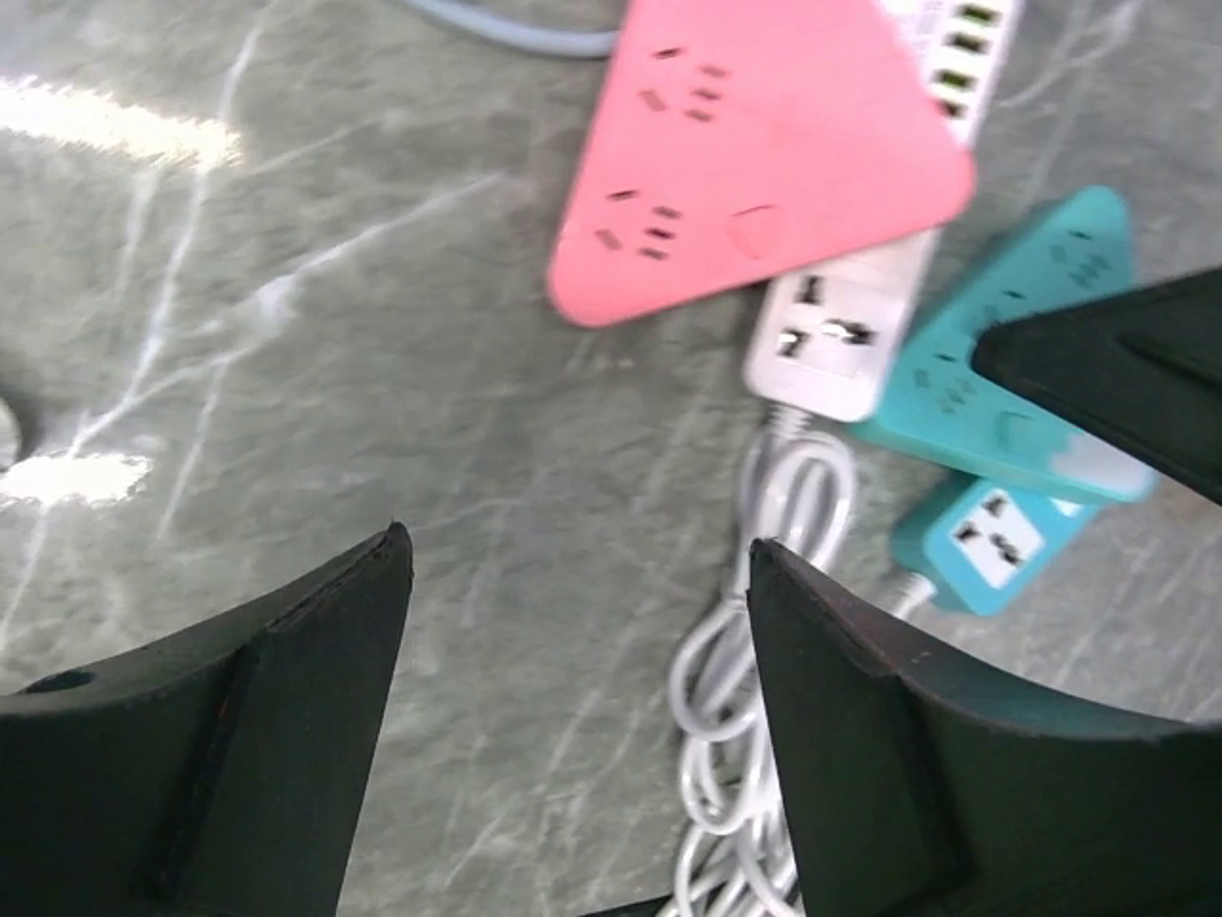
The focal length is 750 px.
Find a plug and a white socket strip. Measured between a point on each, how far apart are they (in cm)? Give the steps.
Plug: at (982, 535), depth ≈ 33.2 cm
White socket strip: at (833, 316), depth ≈ 26.5 cm
Gap in the image plane ≈ 12.2 cm
Depth gap = 33.2 - 26.5 = 6.7 cm
Total distance = sqrt(gap in the image plane^2 + depth gap^2) = sqrt(12.2^2 + 6.7^2) = 13.9 cm
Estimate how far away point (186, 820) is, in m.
0.07
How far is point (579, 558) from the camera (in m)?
0.29
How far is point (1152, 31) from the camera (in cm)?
34.3
